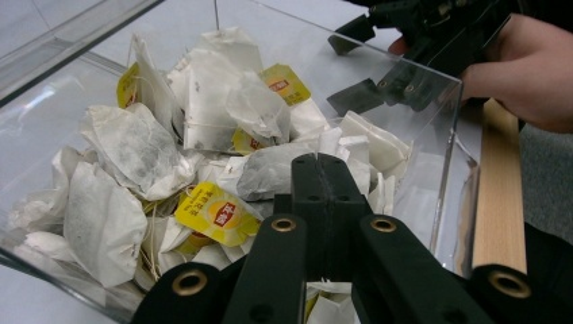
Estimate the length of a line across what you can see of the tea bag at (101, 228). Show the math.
True size ≈ 4.0 cm
Opposite edges: (90, 273), (114, 181)
Apparent size = √((114 − 90)² + (273 − 181)²) = 95 px
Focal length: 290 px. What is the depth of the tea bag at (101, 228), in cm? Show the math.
Depth = focal length × true size ÷ apparent size = 290 × 4.0 ÷ 95 = 12.2 cm
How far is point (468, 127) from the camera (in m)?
0.27
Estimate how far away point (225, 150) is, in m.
0.16
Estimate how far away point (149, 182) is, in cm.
13.2
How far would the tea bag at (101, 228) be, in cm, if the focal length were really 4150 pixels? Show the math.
Depth = focal length × true size ÷ apparent size = 4150 × 4.0 ÷ 95 = 174.7 cm
